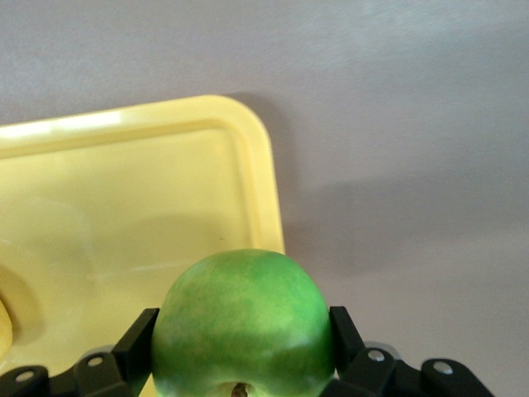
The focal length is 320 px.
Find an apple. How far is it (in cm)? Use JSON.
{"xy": [243, 324], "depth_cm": 11.7}
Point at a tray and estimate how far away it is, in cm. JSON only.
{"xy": [118, 198], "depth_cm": 24.3}
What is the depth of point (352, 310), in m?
0.284
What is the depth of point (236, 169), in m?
0.234
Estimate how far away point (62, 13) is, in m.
0.202
